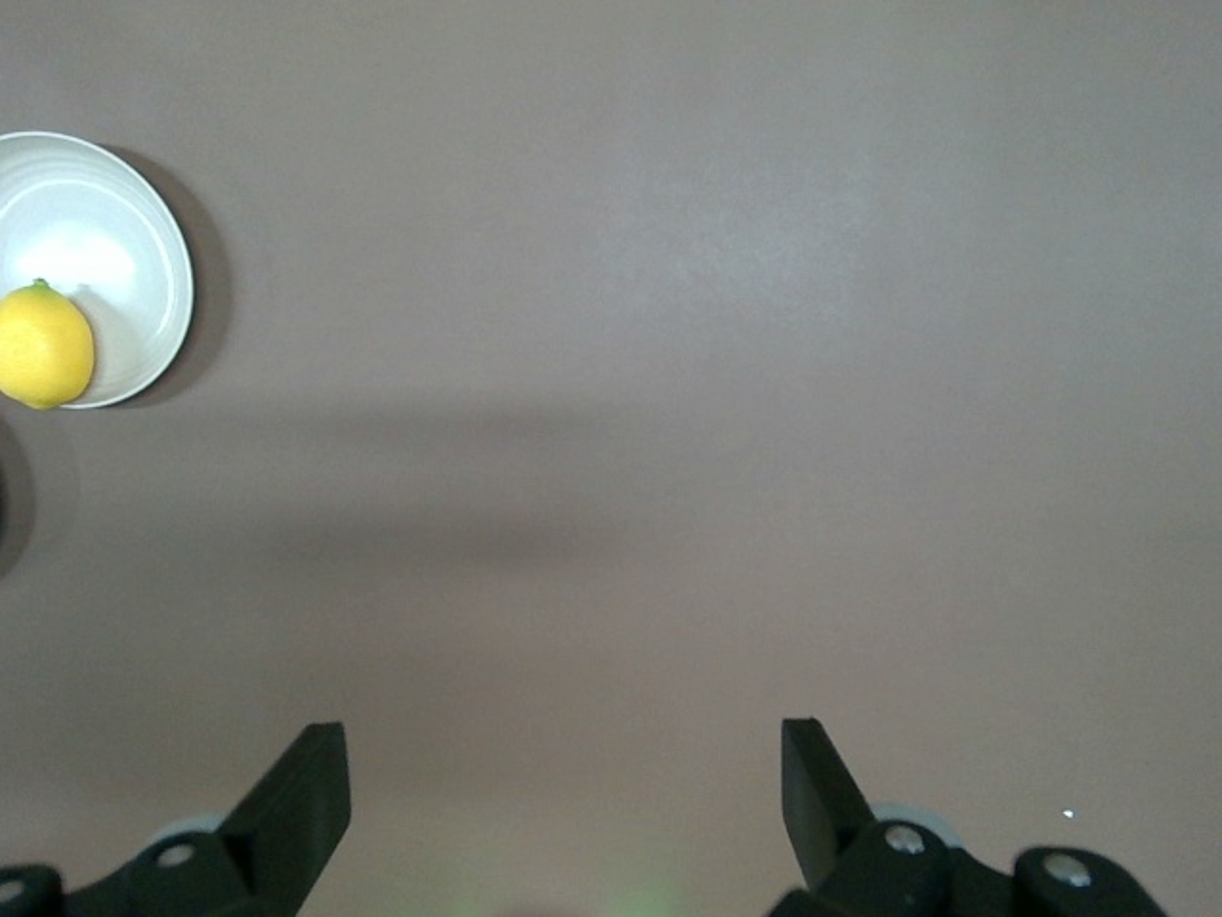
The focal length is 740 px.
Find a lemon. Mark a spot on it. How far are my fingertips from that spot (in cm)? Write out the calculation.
Where the fingertips would meet: at (567, 730), depth ≈ 16.4 cm
Lemon: at (44, 346), depth ≈ 52.6 cm
Forward = object depth - fingertip depth = 52.6 - 16.4 = 36.2 cm
Right of the fingertips ≈ -40.0 cm
Down from the fingertips ≈ -14.2 cm
Distance = √(forward² + right² + down²) = √(36.2² + (-40.0)² + (-14.2)²) = 55.8 cm
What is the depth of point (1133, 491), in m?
0.595
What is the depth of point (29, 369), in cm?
52.6
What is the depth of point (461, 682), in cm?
63.0
